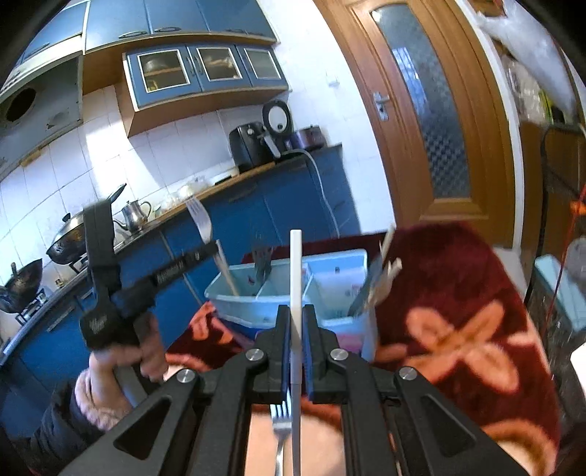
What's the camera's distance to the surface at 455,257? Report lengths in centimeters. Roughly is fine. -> Close to 31 cm.
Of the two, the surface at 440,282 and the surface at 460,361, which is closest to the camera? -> I'd say the surface at 460,361.
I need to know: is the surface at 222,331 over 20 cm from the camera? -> Yes.
